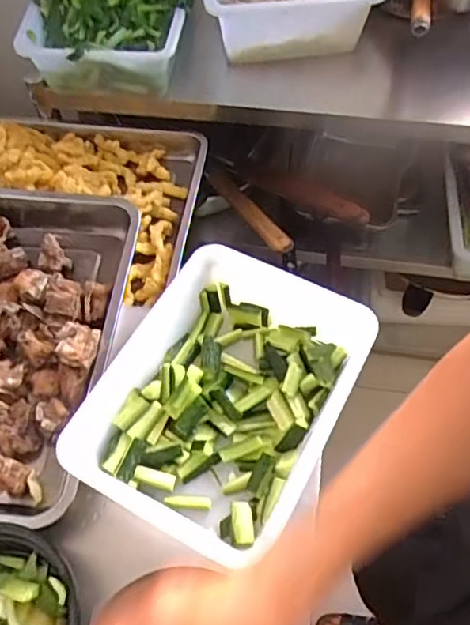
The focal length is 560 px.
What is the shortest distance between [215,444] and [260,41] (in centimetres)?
64.3

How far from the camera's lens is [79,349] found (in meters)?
0.56

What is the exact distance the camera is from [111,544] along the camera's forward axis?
54.1cm

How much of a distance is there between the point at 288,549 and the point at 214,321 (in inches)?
13.05

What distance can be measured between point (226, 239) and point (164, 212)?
0.30 metres

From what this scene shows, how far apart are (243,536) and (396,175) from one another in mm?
831

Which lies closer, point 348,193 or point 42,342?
point 42,342

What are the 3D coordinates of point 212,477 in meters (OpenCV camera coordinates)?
(-0.022, 0.163, 0.548)

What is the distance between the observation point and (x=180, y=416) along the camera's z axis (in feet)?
1.78

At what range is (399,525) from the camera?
335 millimetres

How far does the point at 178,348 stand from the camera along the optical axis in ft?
1.98

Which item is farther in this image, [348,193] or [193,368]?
[348,193]

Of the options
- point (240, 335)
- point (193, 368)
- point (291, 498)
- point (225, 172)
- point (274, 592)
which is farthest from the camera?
point (225, 172)

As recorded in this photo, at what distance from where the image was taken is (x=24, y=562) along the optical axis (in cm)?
51.6

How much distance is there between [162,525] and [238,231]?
756 mm

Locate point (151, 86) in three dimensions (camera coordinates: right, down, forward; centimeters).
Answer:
(-13.0, -35.3, 87.4)

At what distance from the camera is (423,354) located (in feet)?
4.81

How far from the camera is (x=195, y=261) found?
0.60 meters

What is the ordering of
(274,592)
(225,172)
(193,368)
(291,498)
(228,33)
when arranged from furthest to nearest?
(225,172) → (228,33) → (193,368) → (291,498) → (274,592)

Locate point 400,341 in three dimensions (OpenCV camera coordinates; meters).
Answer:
(0.439, 0.078, 1.472)

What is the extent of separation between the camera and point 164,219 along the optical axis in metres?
0.87

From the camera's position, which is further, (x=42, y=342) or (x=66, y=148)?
(x=66, y=148)

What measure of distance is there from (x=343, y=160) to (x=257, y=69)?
283mm
